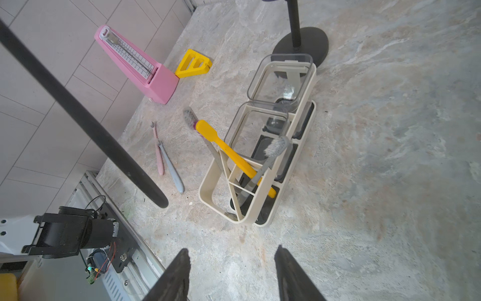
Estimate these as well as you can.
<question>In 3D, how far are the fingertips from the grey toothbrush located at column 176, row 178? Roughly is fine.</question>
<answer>34 centimetres</answer>
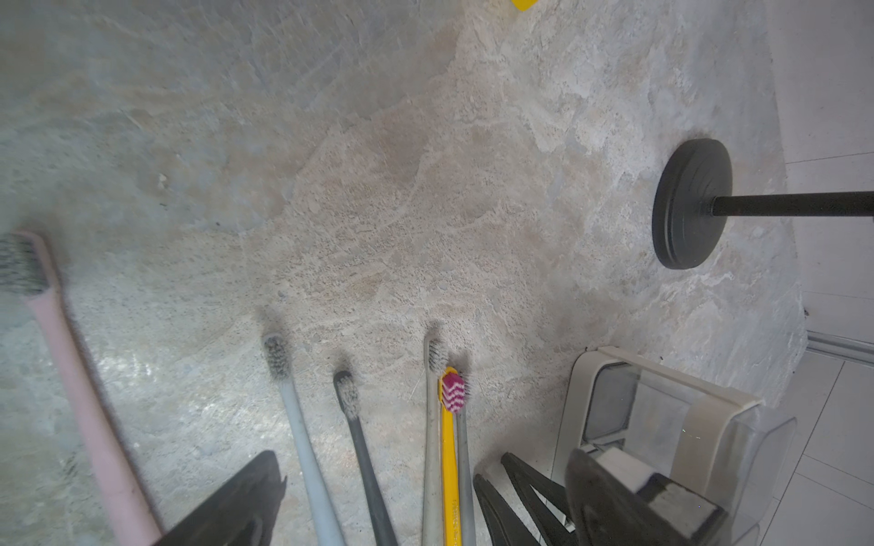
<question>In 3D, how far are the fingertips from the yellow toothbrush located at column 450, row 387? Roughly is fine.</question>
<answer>9 centimetres</answer>
